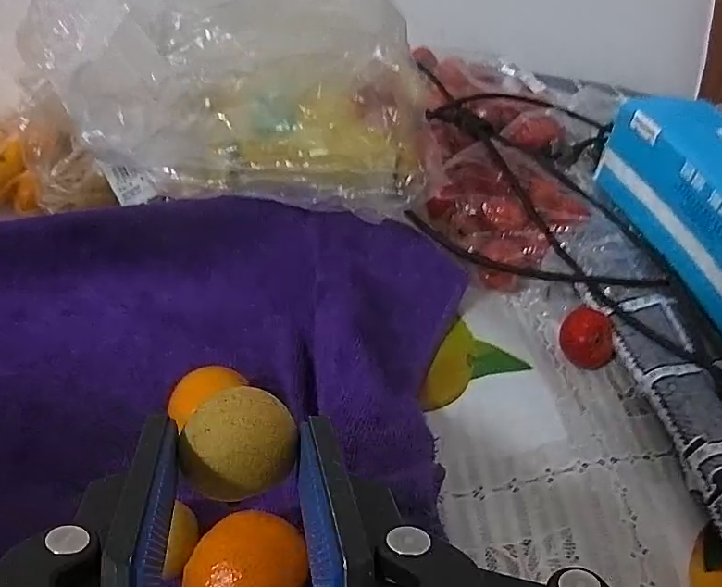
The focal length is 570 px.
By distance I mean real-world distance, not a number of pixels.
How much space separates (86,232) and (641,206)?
28.7 cm

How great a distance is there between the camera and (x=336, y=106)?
234mm

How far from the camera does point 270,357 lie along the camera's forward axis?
0.777ft

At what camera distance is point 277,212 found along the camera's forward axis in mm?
265

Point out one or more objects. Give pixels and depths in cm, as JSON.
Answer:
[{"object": "dull yellow-green fruit", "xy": [239, 441], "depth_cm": 10.9}]

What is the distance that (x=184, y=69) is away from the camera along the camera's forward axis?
0.158m

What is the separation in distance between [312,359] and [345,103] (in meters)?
0.108

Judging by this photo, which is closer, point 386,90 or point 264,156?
point 386,90

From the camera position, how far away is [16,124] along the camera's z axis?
29.3 centimetres

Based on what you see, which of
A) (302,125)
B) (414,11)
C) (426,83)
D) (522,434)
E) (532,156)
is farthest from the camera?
(414,11)

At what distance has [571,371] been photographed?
0.243 meters

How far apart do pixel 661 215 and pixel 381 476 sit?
200 millimetres

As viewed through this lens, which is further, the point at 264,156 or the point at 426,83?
the point at 426,83

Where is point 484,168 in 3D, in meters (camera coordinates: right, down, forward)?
(0.066, -0.064, 0.291)

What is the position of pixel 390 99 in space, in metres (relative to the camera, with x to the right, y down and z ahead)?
(0.014, -0.079, 0.227)

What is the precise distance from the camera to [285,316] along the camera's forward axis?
0.253 metres

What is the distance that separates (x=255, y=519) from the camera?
0.153m

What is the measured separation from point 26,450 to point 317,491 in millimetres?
165
